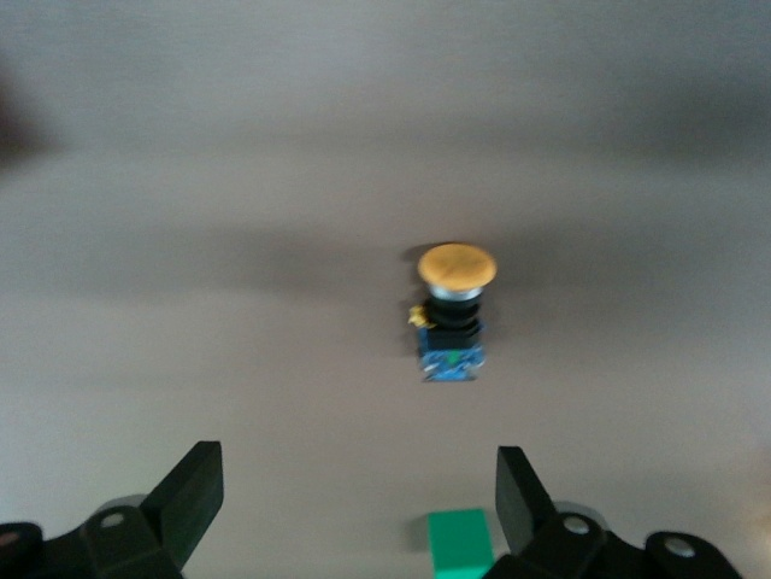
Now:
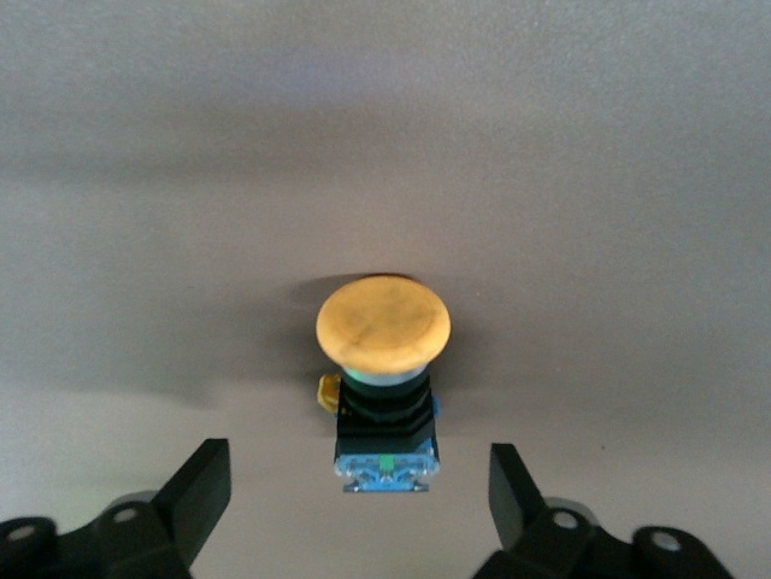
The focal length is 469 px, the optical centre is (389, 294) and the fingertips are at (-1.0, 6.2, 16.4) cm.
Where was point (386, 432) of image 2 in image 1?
[454, 335]
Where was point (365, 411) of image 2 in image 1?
[442, 320]
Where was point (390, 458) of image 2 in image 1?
[456, 354]
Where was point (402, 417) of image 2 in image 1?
[464, 325]
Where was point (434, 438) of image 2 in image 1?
[481, 342]
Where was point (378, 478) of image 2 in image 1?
[446, 370]
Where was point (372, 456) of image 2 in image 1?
[445, 352]
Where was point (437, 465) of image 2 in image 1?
[483, 359]
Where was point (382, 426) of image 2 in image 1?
[452, 330]
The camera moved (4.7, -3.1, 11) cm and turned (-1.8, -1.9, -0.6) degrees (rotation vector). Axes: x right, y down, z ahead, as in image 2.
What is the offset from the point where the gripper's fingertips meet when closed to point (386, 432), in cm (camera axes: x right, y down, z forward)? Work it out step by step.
Same point in image 1: (454, 335)
Lens distortion: small
With the camera's turn undone = (454, 335) rotated by (1.8, 1.9, 0.6) degrees = (469, 321)
Disparity in y = 321 - 432 = -111 px
Pixels from centre = 321 - 294 = 27 px
Depth = (focal length · move down - pixels from centre · move ahead) / disparity = (469 · (-3.1) - 27 · 11) / (-111) = (-1453.9 - 297) / (-111) = -1750.9 / (-111) = 15.8 cm
Right of the camera = (x - centre x) · depth / focal length = (386 - 389) · 15.8 / 469 = -0.1 cm
Down from the camera = (y - centre y) · depth / focal length = (432 - 294) · 15.8 / 469 = 4.6 cm
From the fingertips = (right, down, depth) - fingertips = (-0.1, 4.6, 15.8) - (-1.0, 6.2, 16.4) = (0.9, -1.6, -0.6) cm
If I closed now, would that point be between the fingertips? maybe
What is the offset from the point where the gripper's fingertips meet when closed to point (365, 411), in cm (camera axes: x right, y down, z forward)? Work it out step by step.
Same point in image 1: (442, 320)
Lens distortion: small
With the camera's turn undone = (442, 320) rotated by (1.8, 1.9, 0.6) degrees = (458, 306)
Disparity in y = 306 - 411 = -105 px
Pixels from centre = 306 - 294 = 12 px
Depth = (focal length · move down - pixels from centre · move ahead) / disparity = (469 · (-3.1) - 12 · 11) / (-105) = (-1453.9 - 132) / (-105) = -1585.9 / (-105) = 15.1 cm
Right of the camera = (x - centre x) · depth / focal length = (365 - 389) · 15.1 / 469 = -0.8 cm
Down from the camera = (y - centre y) · depth / focal length = (411 - 294) · 15.1 / 469 = 3.8 cm
From the fingertips = (right, down, depth) - fingertips = (-0.8, 3.8, 15.1) - (-1.0, 6.2, 16.4) = (0.2, -2.4, -1.3) cm
If I closed now, would that point be between the fingertips? no
